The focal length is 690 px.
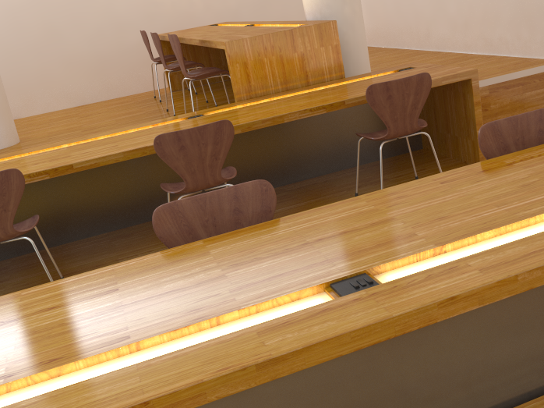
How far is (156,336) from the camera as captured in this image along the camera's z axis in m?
1.49

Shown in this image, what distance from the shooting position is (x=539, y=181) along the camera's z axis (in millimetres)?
1944

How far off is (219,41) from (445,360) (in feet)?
11.1

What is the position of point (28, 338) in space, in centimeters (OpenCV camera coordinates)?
(-55, 30, 161)

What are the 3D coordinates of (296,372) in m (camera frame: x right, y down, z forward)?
(0.05, 0.33, 1.35)

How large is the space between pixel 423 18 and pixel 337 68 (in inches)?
109

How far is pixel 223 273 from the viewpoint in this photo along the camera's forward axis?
5.73ft

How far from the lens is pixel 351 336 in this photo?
135cm

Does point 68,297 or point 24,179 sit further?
point 24,179

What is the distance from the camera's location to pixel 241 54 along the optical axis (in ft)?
14.3

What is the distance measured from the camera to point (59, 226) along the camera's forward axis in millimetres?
4235

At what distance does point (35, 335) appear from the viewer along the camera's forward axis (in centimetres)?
161

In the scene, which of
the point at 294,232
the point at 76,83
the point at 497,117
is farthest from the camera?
the point at 76,83

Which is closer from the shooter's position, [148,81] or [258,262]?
[258,262]

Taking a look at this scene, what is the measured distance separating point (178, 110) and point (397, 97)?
289 cm

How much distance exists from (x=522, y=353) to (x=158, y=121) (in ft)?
10.1

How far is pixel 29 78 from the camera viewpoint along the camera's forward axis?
24.5 feet

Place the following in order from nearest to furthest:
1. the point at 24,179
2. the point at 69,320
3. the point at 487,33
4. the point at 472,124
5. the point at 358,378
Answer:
1. the point at 358,378
2. the point at 69,320
3. the point at 24,179
4. the point at 472,124
5. the point at 487,33

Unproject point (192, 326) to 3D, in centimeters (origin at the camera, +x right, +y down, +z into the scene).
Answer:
(-17, 26, 151)

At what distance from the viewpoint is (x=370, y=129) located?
4667mm

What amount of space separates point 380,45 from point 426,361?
23.0 ft

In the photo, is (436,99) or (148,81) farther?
(148,81)

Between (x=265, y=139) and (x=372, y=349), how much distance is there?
3.17m
